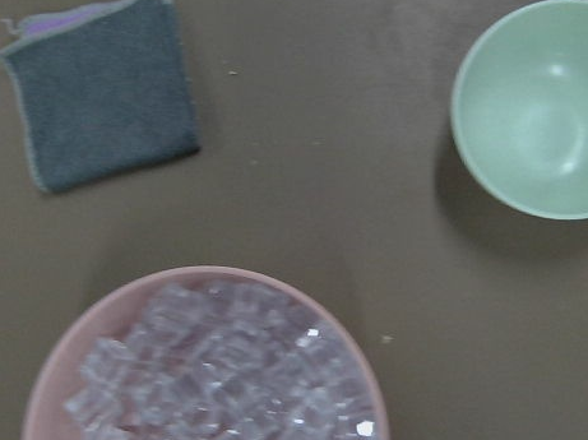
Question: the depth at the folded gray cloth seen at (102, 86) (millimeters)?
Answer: 431

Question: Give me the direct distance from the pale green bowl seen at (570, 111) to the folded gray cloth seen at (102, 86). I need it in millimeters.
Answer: 331

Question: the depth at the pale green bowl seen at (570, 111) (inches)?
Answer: 15.6

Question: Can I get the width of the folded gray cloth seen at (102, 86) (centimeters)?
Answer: 12.8

